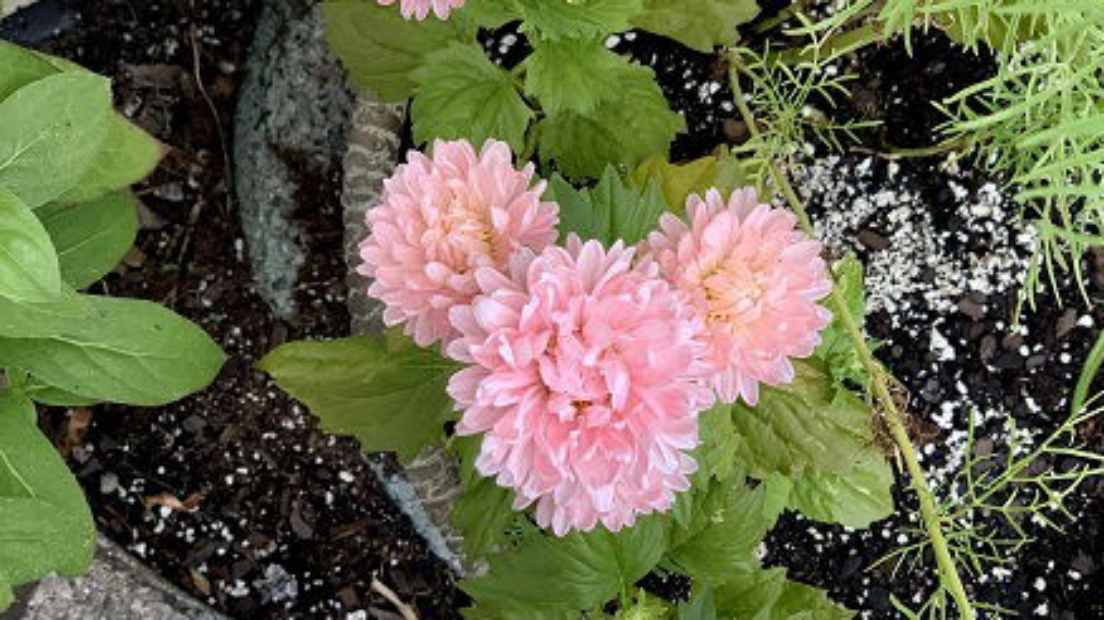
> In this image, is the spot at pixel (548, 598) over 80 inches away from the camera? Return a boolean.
false
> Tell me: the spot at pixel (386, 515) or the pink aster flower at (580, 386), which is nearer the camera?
the pink aster flower at (580, 386)
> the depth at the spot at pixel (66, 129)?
29.8 inches
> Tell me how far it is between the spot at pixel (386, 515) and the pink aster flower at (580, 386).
16.1 inches
